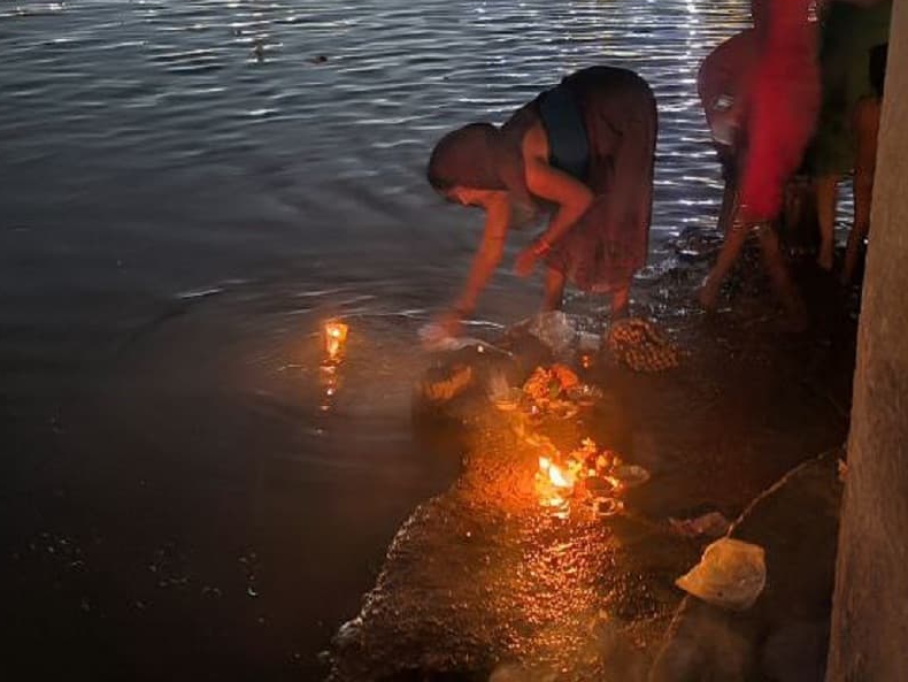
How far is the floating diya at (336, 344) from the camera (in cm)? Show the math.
Opposite edges: (336, 319), (336, 363)
Real span ~ 23.0 cm
Span in pixels = 363 - 319 = 44 px
Focal length ~ 1120 px
Distance from the camera = focal length * real span / span in pixels = 1120 * 23.0 / 44 = 585.5 cm
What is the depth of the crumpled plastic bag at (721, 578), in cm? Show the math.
Opposite edges: (675, 582), (767, 582)
Real span ~ 26.4 cm
Span in pixels = 767 - 675 = 92 px
Distance from the camera = focal length * real span / span in pixels = 1120 * 26.4 / 92 = 321.4 cm
